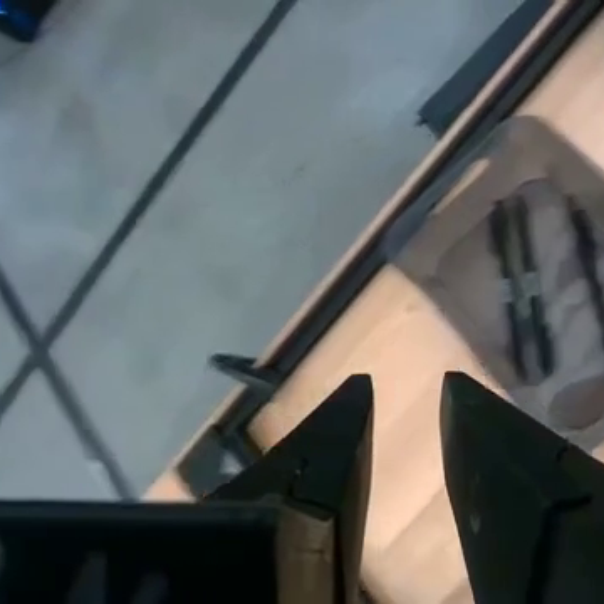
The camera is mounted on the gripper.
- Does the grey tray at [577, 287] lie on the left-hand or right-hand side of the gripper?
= right
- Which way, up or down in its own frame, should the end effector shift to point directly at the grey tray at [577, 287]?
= down
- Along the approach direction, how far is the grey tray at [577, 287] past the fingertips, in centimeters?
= 28.9
